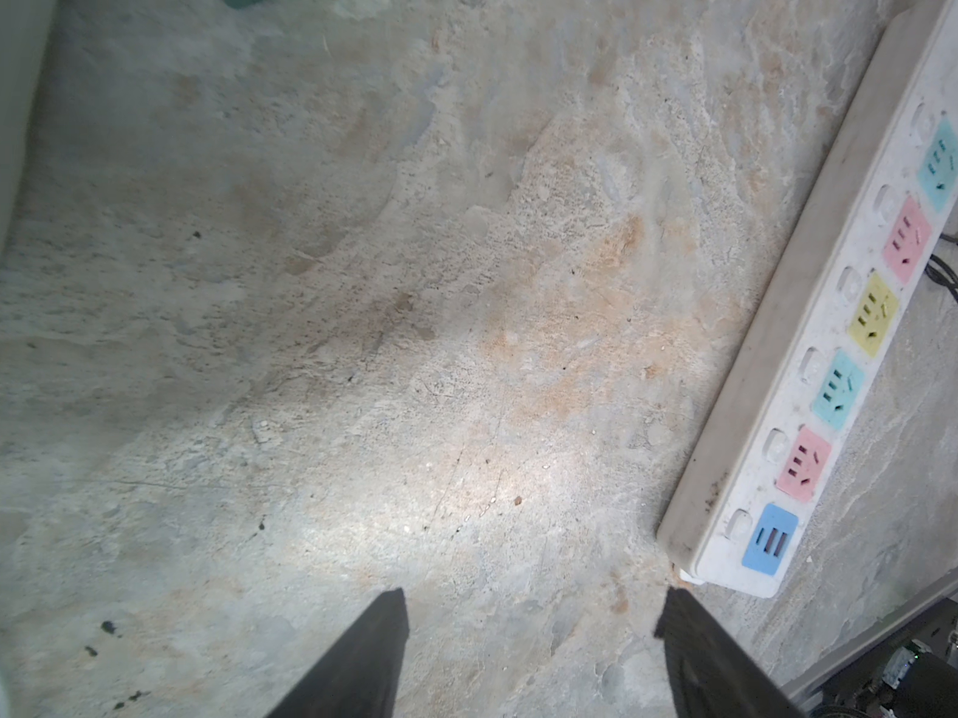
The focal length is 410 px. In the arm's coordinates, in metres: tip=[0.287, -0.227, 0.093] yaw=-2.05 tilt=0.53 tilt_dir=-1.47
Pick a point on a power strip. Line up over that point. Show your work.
Power strip: pixel (922, 112)
Going straight down, the gripper lands at: (452, 467)
Offset right in the image: about 0.247 m
Offset up in the image: about 0.151 m
Image right, in the arm's axes = (cos(yaw), sin(yaw)) = (cos(-2.05), sin(-2.05)) = (-0.461, -0.887)
Image up, in the arm's axes = (-sin(yaw), cos(yaw)) = (0.887, -0.461)
Move = offset right * image right + offset up * image up = 0.247 * (-0.461, -0.887) + 0.151 * (0.887, -0.461) = (0.020, -0.289) m
Target = tip + move = (0.287, -0.227) + (0.020, -0.289) = (0.307, -0.516) m
Length of the move = sqrt(0.020^2 + (-0.289)^2) = 0.290 m
Lined up before moving (within 0.02 m)? 0.290 >= 0.02, so no
